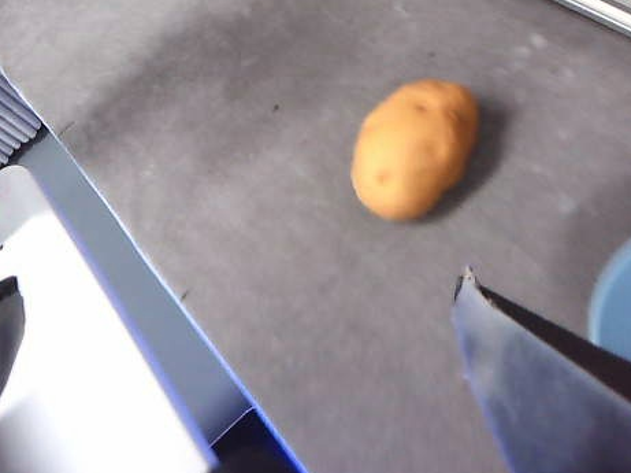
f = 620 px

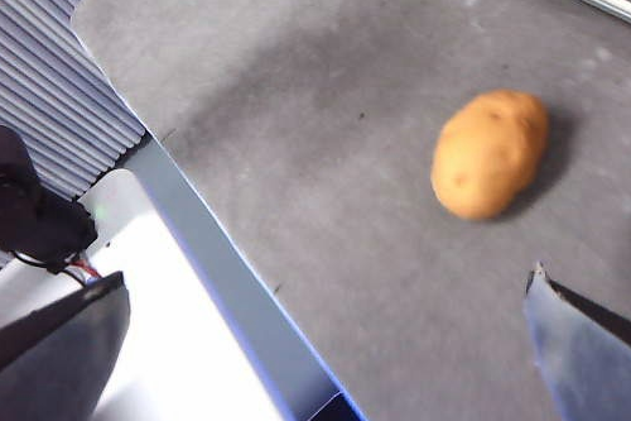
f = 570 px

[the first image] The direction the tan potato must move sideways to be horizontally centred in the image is left.
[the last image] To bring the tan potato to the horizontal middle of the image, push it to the left.
